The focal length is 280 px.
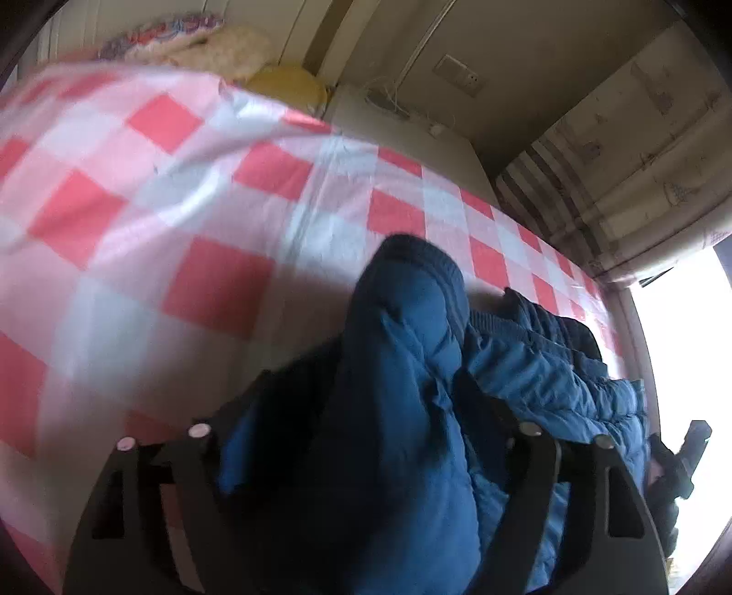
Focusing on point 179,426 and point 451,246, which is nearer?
point 179,426

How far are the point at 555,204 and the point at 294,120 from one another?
31.14 inches

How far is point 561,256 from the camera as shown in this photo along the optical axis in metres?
0.392

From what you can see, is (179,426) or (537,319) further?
(537,319)

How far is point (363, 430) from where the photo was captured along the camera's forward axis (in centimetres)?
8.5

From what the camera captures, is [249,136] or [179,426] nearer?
[179,426]

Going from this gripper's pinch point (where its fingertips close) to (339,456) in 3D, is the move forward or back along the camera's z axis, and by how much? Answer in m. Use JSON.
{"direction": "back", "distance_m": 0.049}

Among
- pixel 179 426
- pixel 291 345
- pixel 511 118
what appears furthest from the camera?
pixel 511 118

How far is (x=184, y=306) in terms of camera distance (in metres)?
0.118

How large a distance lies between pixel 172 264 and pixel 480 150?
3.584 feet

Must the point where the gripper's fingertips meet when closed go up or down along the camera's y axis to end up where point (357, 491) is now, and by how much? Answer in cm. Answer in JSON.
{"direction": "down", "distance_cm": 2.1}

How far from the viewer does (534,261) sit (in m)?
0.320

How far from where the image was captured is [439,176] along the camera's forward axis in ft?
0.972

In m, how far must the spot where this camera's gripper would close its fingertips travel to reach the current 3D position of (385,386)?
0.038

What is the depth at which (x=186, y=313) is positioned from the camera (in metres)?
0.118

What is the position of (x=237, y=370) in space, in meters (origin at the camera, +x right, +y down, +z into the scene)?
(-0.060, 0.032, 0.120)

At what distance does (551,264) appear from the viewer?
0.350 m

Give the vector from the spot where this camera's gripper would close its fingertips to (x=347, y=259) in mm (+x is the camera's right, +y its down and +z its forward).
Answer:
(-11, -62, 49)

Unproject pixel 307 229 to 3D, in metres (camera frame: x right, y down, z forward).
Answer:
(-0.038, -0.047, 0.176)

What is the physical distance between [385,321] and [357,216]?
120 millimetres

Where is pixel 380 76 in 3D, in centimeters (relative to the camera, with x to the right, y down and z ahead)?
(4.6, -70.7, 67.4)

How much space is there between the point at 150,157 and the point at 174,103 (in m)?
0.066

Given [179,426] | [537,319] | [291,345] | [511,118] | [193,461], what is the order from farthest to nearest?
[511,118]
[537,319]
[291,345]
[179,426]
[193,461]

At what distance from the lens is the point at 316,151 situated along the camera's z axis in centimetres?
21.8

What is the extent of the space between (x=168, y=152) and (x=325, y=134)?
14.9cm

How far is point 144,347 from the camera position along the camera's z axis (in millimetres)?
99

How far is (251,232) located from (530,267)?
0.310 meters
